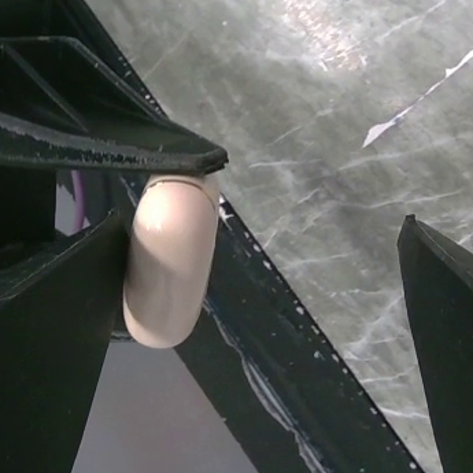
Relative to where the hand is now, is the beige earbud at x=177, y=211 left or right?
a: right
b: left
b: left
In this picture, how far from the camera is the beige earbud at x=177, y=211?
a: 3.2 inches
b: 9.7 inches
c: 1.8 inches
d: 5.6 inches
d: 5.6 inches
